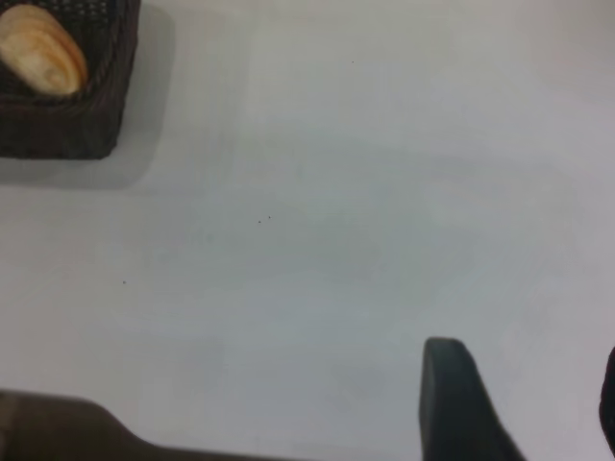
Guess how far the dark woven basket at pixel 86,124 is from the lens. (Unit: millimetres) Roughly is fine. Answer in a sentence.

The z-distance from the camera to the dark woven basket at pixel 86,124 is 406 mm.

